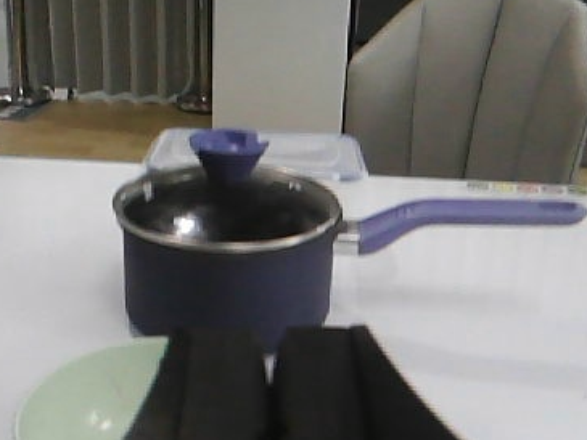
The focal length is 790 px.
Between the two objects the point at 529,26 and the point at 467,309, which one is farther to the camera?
the point at 529,26

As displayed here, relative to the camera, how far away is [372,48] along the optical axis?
62.92 inches

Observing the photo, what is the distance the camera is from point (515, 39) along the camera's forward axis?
1.54 meters

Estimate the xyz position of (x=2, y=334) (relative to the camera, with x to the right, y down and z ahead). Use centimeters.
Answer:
(-21.4, 8.4, 58.0)

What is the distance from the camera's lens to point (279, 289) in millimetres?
554

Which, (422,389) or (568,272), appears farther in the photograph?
(568,272)

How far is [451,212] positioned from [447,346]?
0.330 feet

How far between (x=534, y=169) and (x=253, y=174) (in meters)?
1.00

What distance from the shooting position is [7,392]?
0.52m

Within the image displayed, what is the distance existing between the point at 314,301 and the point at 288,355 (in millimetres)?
481

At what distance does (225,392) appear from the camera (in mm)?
99

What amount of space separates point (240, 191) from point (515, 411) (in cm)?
24.1

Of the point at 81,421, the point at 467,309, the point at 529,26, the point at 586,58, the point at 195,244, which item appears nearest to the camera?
the point at 81,421

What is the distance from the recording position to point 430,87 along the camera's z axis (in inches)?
63.74

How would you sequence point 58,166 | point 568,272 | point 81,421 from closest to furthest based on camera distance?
point 81,421 → point 568,272 → point 58,166

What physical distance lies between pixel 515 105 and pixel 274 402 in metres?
1.52

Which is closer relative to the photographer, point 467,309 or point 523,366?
point 523,366

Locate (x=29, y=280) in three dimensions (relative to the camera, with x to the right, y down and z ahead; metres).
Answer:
(-0.222, 0.051, 0.661)

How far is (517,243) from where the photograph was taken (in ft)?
2.59

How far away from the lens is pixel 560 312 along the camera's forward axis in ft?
2.18

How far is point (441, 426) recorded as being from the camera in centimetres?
9.2

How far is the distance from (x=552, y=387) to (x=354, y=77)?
1.10 m

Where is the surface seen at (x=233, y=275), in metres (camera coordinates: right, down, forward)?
(-0.040, 0.037, 0.536)
